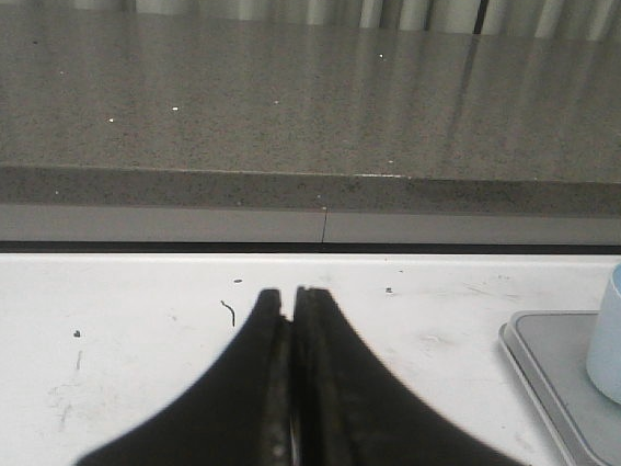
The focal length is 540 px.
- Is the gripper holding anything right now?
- No, nothing is visible in the gripper's jaws.
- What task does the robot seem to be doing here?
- Unclear, possibly tabletop pick-and-place
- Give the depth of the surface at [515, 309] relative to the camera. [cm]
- around 52.1 centimeters
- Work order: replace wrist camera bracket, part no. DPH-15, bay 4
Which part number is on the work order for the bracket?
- The part number is DPH-15.
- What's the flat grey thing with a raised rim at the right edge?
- It looks like a grey tray.
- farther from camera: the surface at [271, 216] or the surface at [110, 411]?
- the surface at [271, 216]
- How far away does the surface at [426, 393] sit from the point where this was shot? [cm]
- around 42.6 centimeters
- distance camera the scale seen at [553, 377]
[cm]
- around 39.9 centimeters
